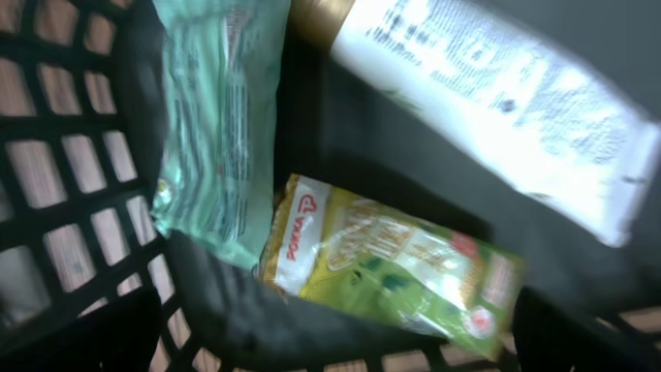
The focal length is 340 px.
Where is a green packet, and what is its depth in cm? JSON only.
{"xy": [356, 256], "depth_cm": 16.4}
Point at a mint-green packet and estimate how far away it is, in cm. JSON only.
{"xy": [223, 32], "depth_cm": 14.6}
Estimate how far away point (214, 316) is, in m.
0.22
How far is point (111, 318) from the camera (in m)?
0.07
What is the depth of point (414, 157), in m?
0.20
